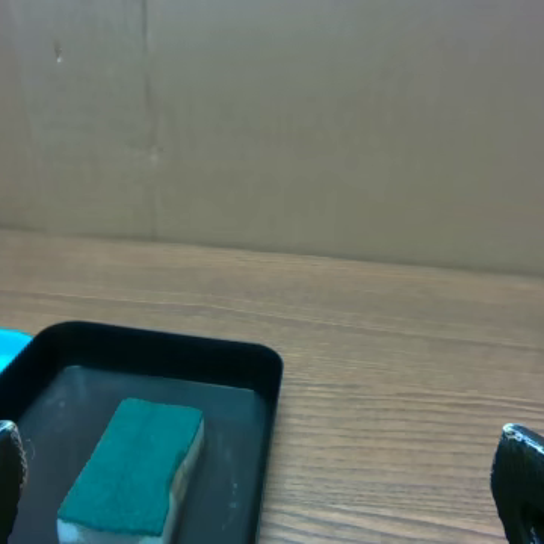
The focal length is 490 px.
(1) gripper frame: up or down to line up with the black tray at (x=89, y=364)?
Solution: down
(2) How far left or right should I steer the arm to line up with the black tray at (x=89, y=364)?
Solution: left by 13.5 centimetres
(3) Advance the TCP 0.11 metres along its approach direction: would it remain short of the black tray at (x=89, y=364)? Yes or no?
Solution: yes
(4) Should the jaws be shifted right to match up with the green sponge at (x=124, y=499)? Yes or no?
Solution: no
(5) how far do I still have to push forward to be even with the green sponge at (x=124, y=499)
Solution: approx. 11.0 centimetres
